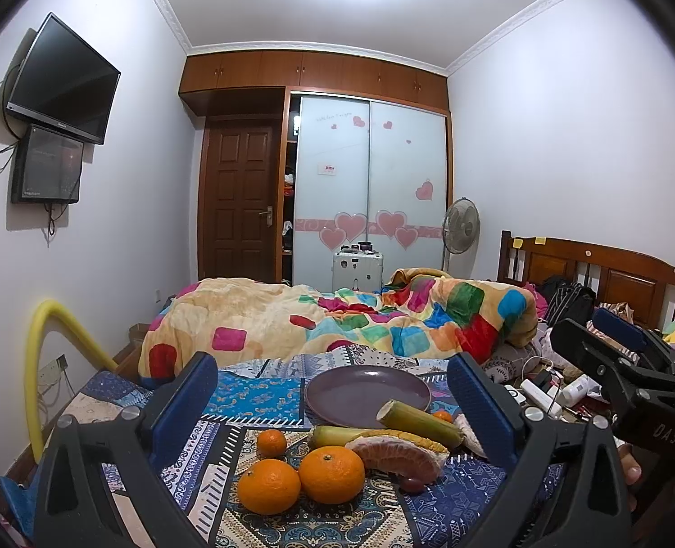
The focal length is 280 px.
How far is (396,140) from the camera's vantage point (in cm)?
222.0

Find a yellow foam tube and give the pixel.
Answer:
(32, 360)

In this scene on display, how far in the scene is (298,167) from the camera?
217.3 cm

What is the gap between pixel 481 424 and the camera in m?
0.077

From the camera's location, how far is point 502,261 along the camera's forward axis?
1.680 m

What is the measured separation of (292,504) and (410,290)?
109.1cm

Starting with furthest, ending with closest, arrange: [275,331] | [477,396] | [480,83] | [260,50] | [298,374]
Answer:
[260,50] > [480,83] > [275,331] > [298,374] > [477,396]

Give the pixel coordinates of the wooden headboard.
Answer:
[602,269]

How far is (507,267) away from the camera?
65.17 inches

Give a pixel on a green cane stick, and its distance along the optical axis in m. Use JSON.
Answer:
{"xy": [418, 419], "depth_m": 0.284}

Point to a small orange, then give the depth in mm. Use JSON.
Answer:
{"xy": [271, 443], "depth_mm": 273}

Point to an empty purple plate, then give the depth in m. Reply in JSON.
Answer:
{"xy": [368, 393], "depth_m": 0.428}

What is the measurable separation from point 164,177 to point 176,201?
356mm

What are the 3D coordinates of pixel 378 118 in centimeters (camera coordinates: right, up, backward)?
(37.3, 138.5, -216.5)

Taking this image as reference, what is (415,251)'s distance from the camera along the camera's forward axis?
7.836 feet

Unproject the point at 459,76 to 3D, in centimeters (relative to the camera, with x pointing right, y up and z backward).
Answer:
(117.0, 187.3, -193.4)

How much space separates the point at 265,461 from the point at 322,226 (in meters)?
2.137

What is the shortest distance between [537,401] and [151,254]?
94.43 inches

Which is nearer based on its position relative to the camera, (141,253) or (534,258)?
(534,258)

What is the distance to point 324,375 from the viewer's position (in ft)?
1.513

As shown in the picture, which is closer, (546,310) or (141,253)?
(546,310)

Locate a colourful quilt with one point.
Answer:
[332,318]

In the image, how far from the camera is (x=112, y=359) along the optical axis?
3.818 ft
